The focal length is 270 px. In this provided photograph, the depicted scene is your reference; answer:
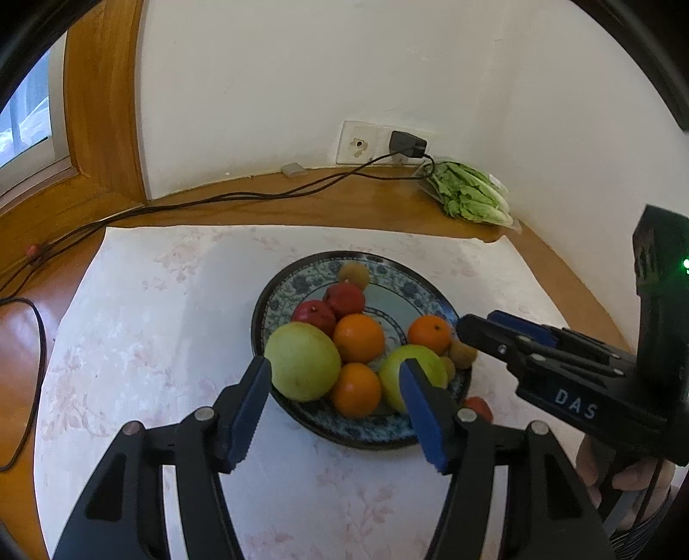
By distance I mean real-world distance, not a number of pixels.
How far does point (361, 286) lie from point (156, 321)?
0.178 m

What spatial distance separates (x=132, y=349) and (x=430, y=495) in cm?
24.0

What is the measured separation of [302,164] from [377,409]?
0.404 m

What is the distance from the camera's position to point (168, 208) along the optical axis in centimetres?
28.7

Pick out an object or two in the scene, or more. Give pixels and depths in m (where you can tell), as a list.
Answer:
- green apple (395, 373)
- large green pear (302, 362): 0.137 m
- blue patterned plate (401, 435): 0.148 m

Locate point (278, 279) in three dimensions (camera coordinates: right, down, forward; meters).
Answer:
(-0.044, -0.012, 0.209)

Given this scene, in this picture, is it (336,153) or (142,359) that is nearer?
(142,359)

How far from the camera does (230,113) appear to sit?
28.4cm

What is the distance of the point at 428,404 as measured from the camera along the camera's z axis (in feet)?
0.267

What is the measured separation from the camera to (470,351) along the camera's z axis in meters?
0.181

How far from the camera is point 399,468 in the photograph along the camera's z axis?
0.472 ft

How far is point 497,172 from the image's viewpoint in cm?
55.5

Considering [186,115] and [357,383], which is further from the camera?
[186,115]

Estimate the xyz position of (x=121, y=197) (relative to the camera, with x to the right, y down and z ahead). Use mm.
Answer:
(-285, -130, 252)

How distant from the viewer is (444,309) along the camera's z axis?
0.750ft

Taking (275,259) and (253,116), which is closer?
(275,259)

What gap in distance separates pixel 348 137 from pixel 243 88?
0.216 meters

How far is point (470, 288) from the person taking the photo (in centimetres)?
28.3
